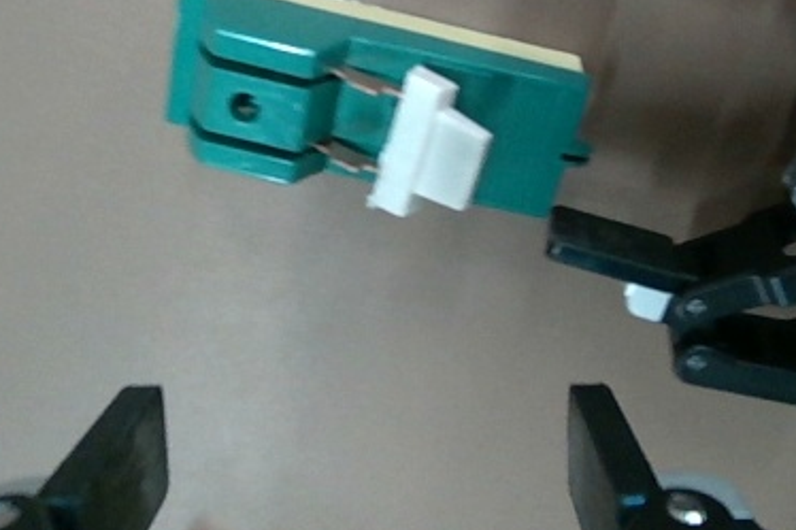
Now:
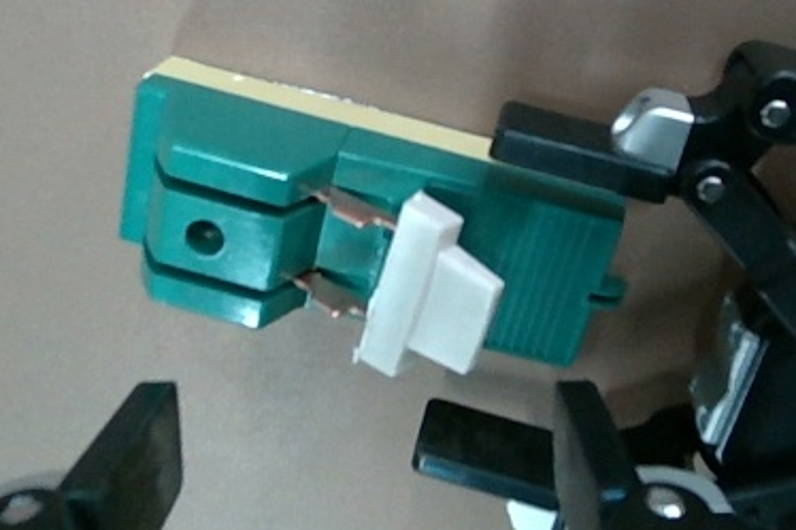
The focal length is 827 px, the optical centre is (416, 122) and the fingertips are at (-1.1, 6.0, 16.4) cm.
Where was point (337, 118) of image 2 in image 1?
[347, 13]
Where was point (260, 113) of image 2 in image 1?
[285, 9]
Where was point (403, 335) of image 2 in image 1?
[409, 182]
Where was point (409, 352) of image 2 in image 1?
[416, 196]
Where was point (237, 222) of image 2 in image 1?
[271, 93]
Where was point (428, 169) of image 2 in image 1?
[426, 50]
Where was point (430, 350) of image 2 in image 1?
[433, 193]
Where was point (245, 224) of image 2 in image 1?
[278, 95]
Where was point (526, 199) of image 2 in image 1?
[508, 72]
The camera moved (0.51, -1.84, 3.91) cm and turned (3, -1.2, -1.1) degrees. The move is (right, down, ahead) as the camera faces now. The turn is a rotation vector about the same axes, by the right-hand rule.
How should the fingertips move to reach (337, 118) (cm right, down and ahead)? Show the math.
Same point in image 1: (347, 13)
Lens distortion: small
Corrected for the turn = (347, 13) rotated by (-3, 1.2, 1.1) degrees = (366, 56)
Shift in y = 56 - 118 = -62 px
Pixels from centre = 56 - 122 = -66 px
Depth = (focal length × move down - pixels from centre × move ahead) / shift = (827 × (-1.84) - (-66) × 3.91) / (-62) = (-1521.68 - (-258.06)) / (-62) = -1263.62 / (-62) = 20.4 cm
Right of the camera = (x - centre x) × depth / focal length = (337 - 416) × 20.4 / 827 = -1.9 cm
Down from the camera = (y - centre y) × depth / focal length = (118 - 122) × 20.4 / 827 = -0.1 cm
From the fingertips = (right, down, depth) - fingertips = (-1.9, -0.1, 20.4) - (-1.1, 6.0, 16.4) = (-0.8, -6.1, 4.0) cm
Between the fingers? no
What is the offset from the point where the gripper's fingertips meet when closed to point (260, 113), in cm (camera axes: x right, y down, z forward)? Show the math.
Same point in image 1: (285, 9)
Lens distortion: small
Corrected for the turn = (285, 9) rotated by (-3, 1.2, 1.1) degrees = (305, 51)
Shift in y = 51 - 113 = -62 px
Pixels from centre = 51 - 122 = -71 px
Depth = (focal length × move down - pixels from centre × move ahead) / shift = (827 × (-1.84) - (-71) × 3.91) / (-62) = (-1521.68 - (-277.61)) / (-62) = -1244.07 / (-62) = 20.1 cm
Right of the camera = (x - centre x) × depth / focal length = (260 - 416) × 20.1 / 827 = -3.8 cm
Down from the camera = (y - centre y) × depth / focal length = (113 - 122) × 20.1 / 827 = -0.2 cm
From the fingertips = (right, down, depth) - fingertips = (-3.8, -0.2, 20.1) - (-1.1, 6.0, 16.4) = (-2.7, -6.2, 3.7) cm
Between the fingers? no
